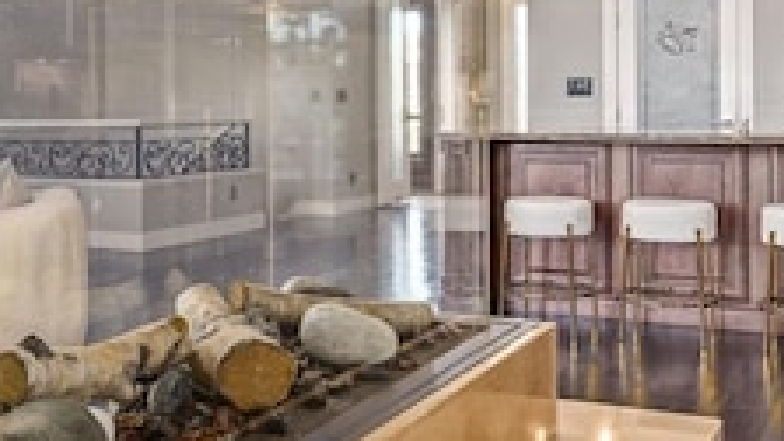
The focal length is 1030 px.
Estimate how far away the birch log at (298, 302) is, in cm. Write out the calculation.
Endpoints: (233, 306), (438, 318)
True size: about 28.5 cm
Size in pixels = sqrt((438 - 233)^2 + (318 - 306)^2) = 205 px
Depth = focal length * true size / size in pixels = 1030 * 28.5 / 205 = 143.2 cm
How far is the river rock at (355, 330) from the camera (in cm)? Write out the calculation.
Endpoints: (298, 327), (400, 345)
True size: about 13.9 cm
Size in pixels = sqrt((400 - 298)^2 + (345 - 327)^2) = 104 px
Depth = focal length * true size / size in pixels = 1030 * 13.9 / 104 = 137.7 cm
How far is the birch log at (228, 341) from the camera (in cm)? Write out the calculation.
Endpoints: (173, 302), (289, 398)
True size: about 17.0 cm
Size in pixels = sqrt((289 - 173)^2 + (398 - 302)^2) = 151 px
Depth = focal length * true size / size in pixels = 1030 * 17.0 / 151 = 116.0 cm
